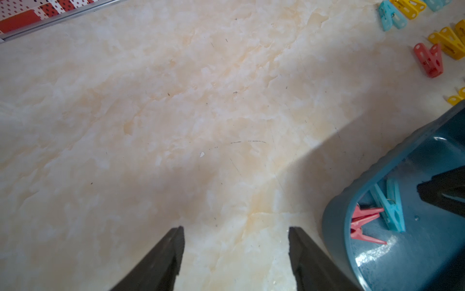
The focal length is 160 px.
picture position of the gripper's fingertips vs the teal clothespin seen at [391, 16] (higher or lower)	Lower
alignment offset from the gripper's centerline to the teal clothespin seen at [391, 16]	Right: 26.6 cm, up: 14.3 cm
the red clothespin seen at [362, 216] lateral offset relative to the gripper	Right: 14.5 cm
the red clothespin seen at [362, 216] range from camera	18.5 cm
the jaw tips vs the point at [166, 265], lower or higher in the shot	Higher
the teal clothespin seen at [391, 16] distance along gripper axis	27.5 cm
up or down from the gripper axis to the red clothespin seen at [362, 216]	Down
